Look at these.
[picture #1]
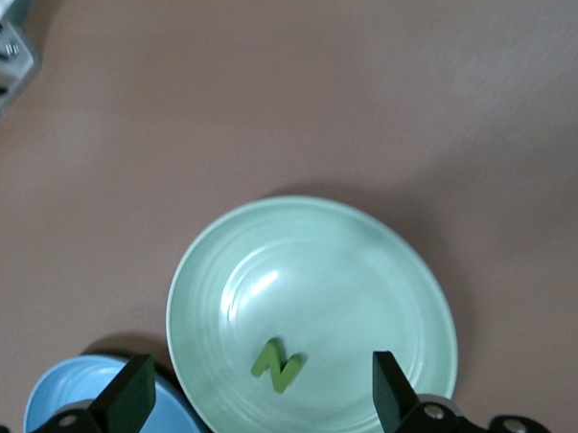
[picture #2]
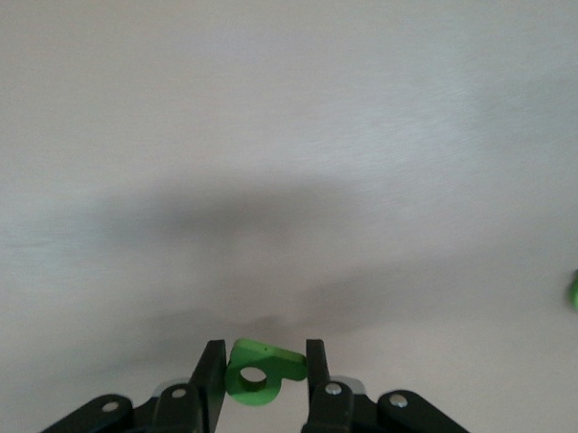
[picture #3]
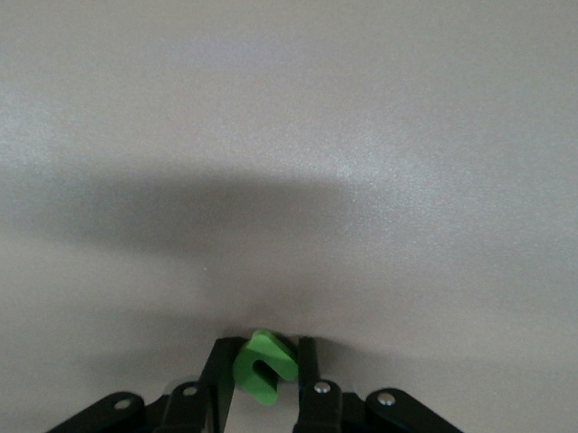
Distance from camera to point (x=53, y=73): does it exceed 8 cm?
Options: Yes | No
Yes
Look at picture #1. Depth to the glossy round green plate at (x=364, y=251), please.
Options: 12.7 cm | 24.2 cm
24.2 cm
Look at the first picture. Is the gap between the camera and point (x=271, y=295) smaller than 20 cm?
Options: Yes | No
No
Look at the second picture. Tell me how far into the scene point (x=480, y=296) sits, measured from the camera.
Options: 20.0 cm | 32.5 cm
20.0 cm
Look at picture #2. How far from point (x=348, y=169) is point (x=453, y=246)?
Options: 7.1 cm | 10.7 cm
7.1 cm
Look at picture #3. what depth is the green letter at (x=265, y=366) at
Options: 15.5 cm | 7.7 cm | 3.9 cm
15.5 cm
